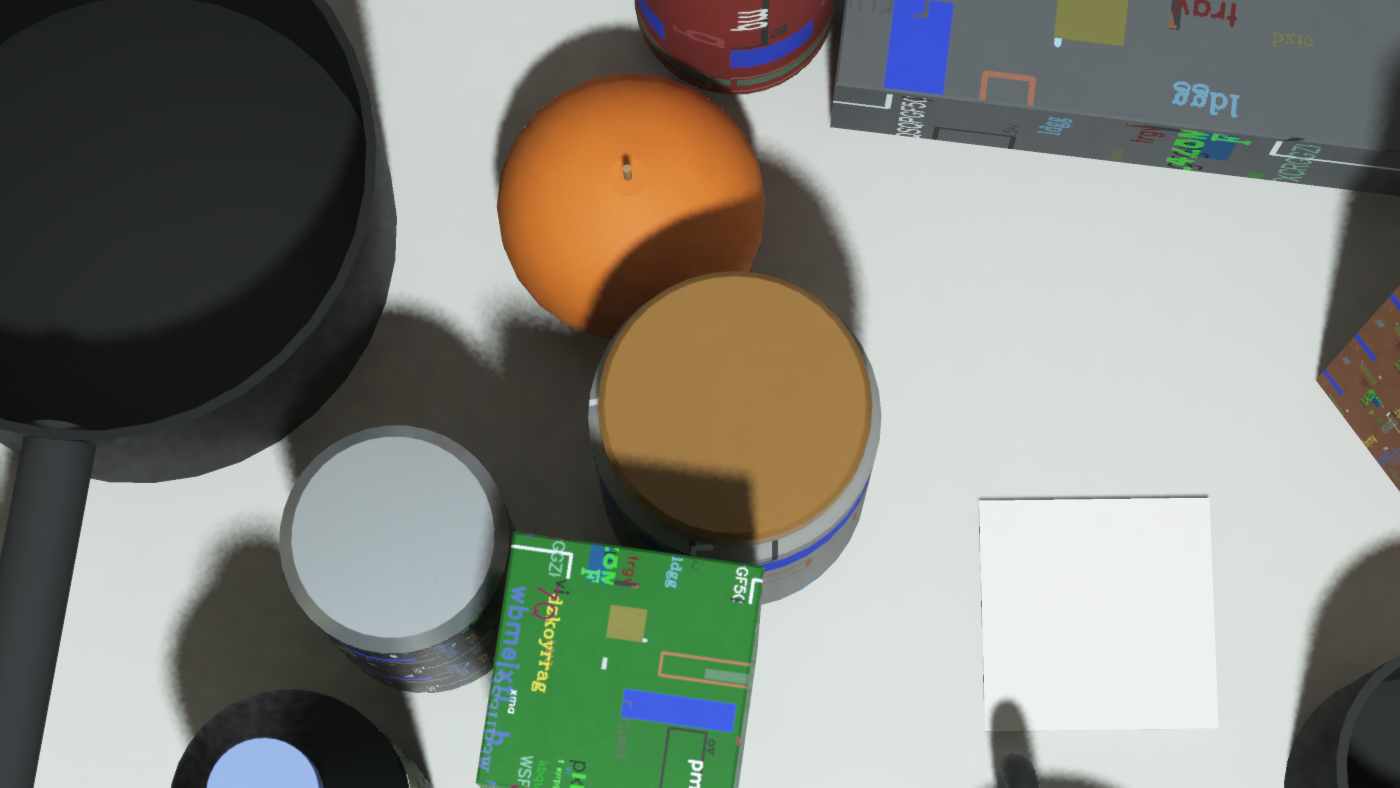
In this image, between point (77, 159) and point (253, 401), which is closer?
point (253, 401)

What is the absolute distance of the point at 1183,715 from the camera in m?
1.107

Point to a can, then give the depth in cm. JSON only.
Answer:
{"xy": [401, 556], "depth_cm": 99.8}

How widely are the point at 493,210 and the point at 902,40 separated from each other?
14.7 centimetres

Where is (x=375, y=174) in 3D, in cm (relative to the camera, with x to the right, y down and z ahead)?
(-9.7, -6.6, 104.8)

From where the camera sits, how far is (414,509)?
1000 millimetres

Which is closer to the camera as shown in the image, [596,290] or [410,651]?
[410,651]

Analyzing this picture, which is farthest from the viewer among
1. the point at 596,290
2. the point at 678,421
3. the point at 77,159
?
the point at 77,159

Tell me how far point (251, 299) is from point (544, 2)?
0.452ft

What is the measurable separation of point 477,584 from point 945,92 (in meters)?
0.226

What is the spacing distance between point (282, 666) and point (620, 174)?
0.195 meters

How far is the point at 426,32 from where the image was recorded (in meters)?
1.153

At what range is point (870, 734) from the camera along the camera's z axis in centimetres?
110.9

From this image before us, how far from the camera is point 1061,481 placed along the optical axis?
3.687ft

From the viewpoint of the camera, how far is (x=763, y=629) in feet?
3.660

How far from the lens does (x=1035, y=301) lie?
3.723 ft

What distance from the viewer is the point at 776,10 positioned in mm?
1059

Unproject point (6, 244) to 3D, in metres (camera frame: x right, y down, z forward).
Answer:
(-0.225, -0.049, 1.136)
